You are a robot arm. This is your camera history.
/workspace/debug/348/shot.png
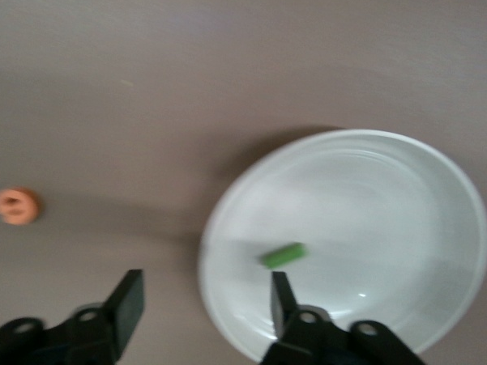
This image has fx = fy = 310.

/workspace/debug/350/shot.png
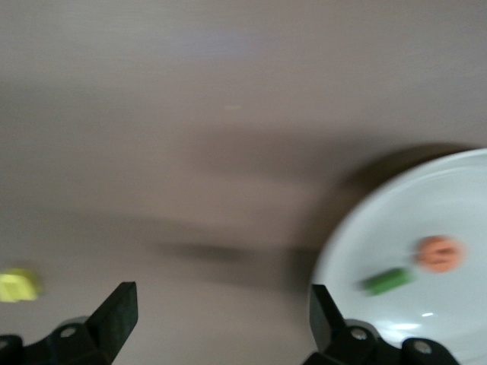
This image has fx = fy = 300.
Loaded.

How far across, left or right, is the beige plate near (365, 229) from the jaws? 9.0 centimeters right
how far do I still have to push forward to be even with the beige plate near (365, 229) ~3.2 centimeters
